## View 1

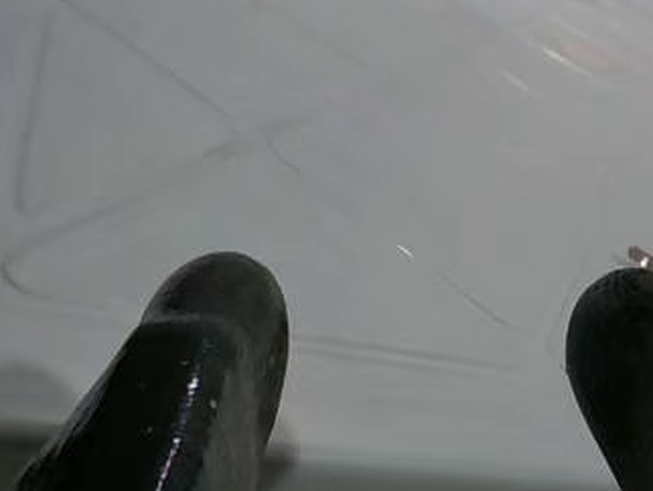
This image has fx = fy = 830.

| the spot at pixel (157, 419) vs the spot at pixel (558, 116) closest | the spot at pixel (157, 419) |
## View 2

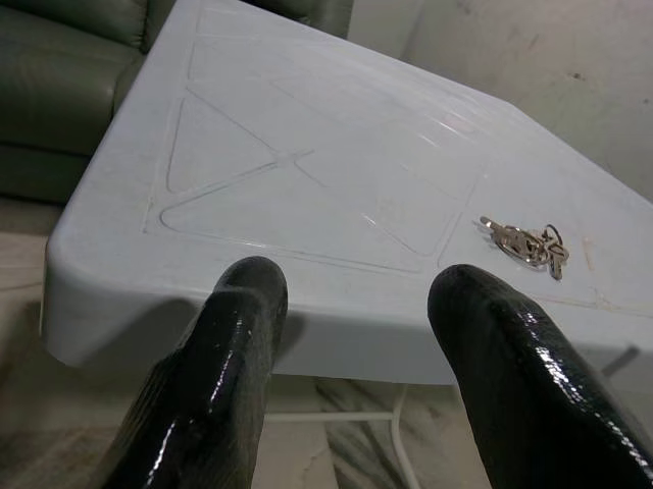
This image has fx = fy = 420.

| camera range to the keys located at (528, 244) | 11.2 inches |
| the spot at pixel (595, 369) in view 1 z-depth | 3.8 inches |
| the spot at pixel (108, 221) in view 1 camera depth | 7.9 inches |
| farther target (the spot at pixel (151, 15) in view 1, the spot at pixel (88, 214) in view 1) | the spot at pixel (151, 15) in view 1 |
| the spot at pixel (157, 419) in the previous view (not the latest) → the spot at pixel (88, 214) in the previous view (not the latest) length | 5.6 inches |
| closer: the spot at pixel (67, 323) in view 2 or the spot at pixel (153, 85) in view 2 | the spot at pixel (67, 323) in view 2 |
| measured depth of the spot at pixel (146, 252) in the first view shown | 7.8 inches |
